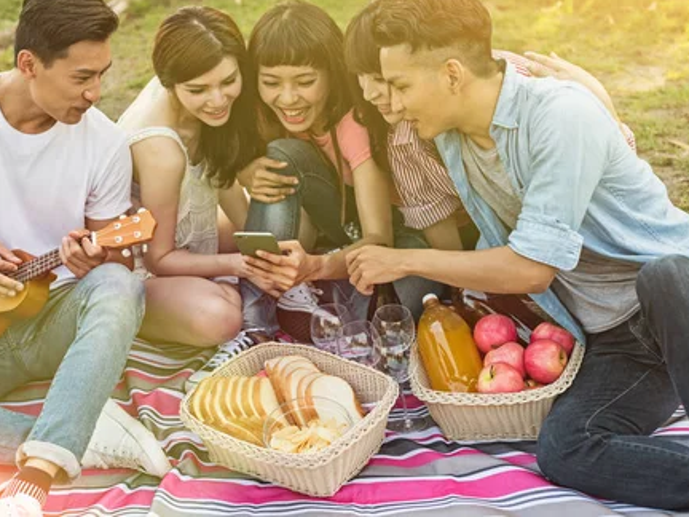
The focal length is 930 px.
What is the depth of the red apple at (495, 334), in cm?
370.5
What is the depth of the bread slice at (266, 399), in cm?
353.7
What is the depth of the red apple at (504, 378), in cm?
348.6
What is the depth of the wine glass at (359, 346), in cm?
388.3
